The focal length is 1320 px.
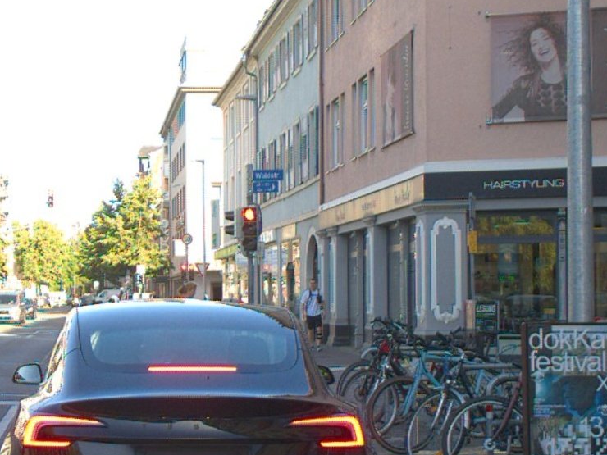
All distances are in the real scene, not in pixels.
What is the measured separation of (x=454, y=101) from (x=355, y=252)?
9.41 metres

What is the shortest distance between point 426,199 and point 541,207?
229cm

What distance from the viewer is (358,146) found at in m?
35.5

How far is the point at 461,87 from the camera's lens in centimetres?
2797

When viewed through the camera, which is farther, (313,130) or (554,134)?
(313,130)

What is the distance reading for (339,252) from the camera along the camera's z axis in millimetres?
37818

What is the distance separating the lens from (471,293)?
28.0 meters

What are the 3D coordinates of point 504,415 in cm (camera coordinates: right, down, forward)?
(152, 137, 1032)

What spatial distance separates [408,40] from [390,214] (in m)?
4.03

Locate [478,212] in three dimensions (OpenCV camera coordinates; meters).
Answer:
(3.59, -0.28, 28.03)

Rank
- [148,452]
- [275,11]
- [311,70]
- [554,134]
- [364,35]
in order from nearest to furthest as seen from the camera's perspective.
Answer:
[148,452]
[554,134]
[364,35]
[311,70]
[275,11]

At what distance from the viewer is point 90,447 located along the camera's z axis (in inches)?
224

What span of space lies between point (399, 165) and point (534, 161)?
397 centimetres

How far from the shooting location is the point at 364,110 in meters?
35.0

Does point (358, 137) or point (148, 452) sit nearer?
point (148, 452)

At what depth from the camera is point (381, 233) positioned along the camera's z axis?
108 ft

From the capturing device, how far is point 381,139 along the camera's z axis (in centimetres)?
3236

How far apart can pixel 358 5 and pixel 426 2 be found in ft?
24.1

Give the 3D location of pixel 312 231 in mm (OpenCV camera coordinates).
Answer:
(266, 116, 42291)

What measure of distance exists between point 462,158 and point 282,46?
21.8 meters

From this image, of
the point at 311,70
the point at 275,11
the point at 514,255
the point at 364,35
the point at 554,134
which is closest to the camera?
the point at 554,134

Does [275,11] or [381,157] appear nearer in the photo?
[381,157]

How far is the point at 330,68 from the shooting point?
3911 cm
